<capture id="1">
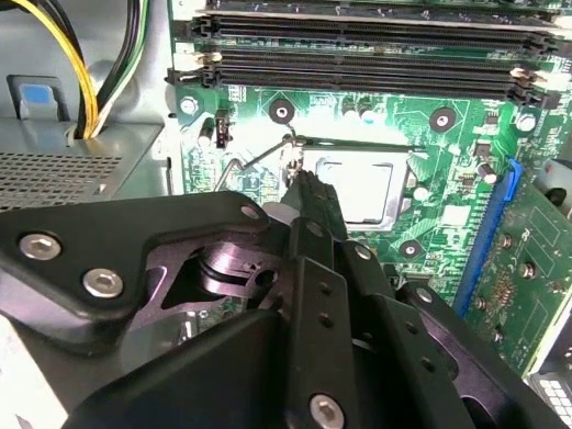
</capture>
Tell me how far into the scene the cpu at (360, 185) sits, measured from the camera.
21.9 cm

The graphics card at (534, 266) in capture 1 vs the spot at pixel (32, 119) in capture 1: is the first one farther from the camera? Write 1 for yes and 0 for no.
0

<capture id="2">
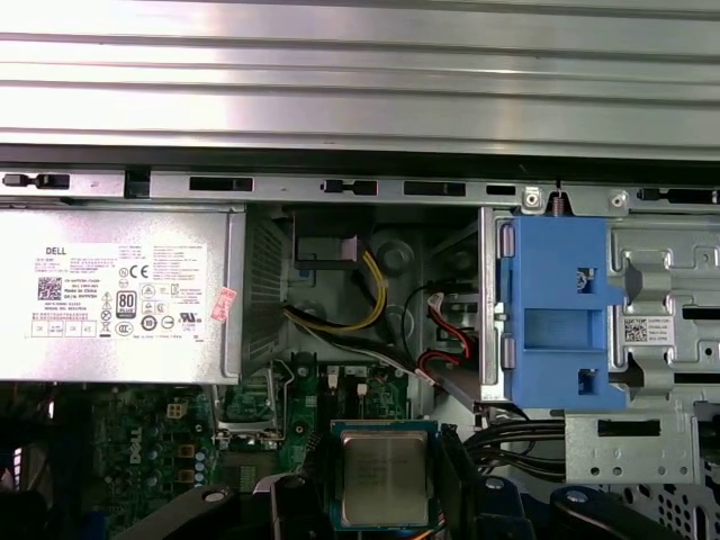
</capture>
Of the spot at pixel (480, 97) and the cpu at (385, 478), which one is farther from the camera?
The spot at pixel (480, 97)

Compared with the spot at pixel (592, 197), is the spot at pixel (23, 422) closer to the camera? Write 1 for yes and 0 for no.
0

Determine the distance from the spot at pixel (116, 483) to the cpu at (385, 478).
27.2 cm

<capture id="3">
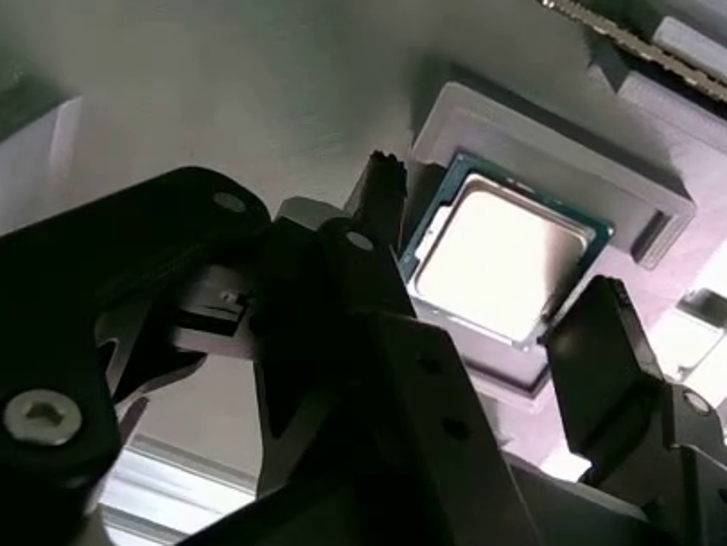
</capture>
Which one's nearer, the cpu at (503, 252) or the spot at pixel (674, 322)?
The cpu at (503, 252)

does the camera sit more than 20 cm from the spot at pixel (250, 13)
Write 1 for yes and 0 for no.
0

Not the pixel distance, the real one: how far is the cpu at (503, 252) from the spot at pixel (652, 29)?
5.3 cm

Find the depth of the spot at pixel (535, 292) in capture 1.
18.6 cm

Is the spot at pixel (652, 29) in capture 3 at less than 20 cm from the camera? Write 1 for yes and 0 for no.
1

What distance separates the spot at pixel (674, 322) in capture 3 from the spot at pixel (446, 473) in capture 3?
12.5 cm

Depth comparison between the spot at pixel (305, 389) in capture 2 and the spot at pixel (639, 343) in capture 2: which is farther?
The spot at pixel (305, 389) in capture 2

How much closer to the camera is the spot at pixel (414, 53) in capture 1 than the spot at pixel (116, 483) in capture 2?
13.5 cm

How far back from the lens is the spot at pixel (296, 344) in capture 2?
34.7 cm

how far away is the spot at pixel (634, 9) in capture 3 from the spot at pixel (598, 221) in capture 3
4.1 cm

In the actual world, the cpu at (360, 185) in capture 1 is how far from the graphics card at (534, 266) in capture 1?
8.5 cm

